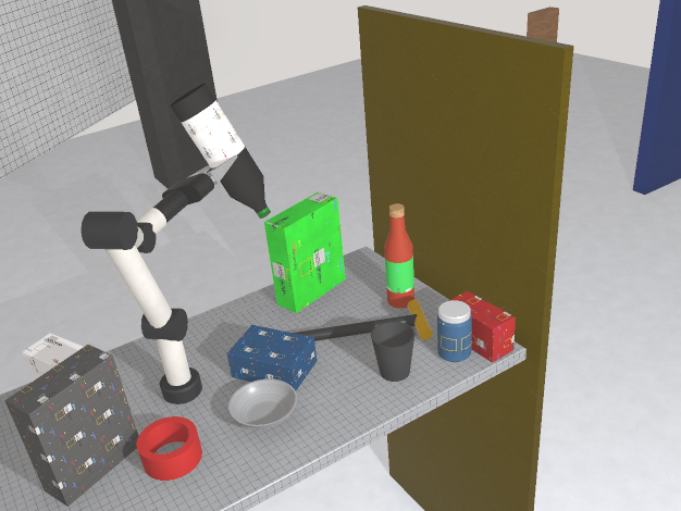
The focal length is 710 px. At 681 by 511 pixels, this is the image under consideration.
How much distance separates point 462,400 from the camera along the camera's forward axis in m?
1.716

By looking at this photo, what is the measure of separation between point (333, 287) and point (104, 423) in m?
0.643

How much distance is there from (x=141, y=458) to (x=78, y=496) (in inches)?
4.71

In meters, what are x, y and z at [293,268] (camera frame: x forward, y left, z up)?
(1.509, 0.101, -0.027)

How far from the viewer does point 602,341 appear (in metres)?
2.742

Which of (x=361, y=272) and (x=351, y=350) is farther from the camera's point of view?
(x=361, y=272)

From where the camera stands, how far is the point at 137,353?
4.852 ft

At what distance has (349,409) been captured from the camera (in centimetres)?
128.0

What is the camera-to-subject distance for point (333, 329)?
1455 mm

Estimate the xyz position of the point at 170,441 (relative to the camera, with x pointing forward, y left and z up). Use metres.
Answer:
(1.240, 0.303, -0.333)

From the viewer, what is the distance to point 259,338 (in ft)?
4.551

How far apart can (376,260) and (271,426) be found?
615 mm

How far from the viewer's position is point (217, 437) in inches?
48.95

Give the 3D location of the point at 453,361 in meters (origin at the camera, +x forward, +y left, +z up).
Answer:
(1.364, -0.216, -0.204)

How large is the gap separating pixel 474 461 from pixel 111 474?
0.941m

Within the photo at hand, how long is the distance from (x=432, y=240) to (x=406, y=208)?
0.339ft

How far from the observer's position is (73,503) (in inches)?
44.71

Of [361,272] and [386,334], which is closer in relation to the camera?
[386,334]

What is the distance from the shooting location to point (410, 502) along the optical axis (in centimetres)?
214.7

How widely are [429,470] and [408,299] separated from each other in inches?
27.48
